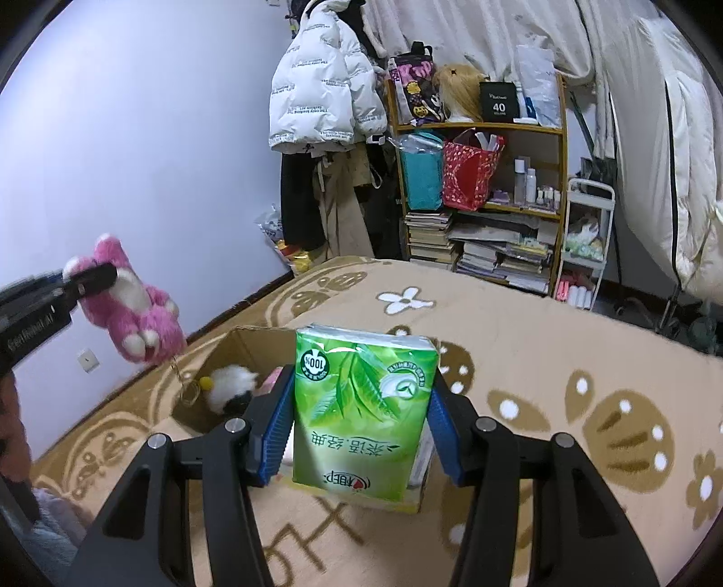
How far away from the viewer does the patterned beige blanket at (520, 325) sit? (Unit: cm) 40.3 centimetres
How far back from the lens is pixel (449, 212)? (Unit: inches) 44.0 inches
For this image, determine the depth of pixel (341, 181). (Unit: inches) 44.9 inches
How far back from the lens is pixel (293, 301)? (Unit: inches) 23.2 inches
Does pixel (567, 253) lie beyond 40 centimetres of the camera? yes
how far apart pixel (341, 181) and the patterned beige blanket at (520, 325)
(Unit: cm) 98.8 centimetres
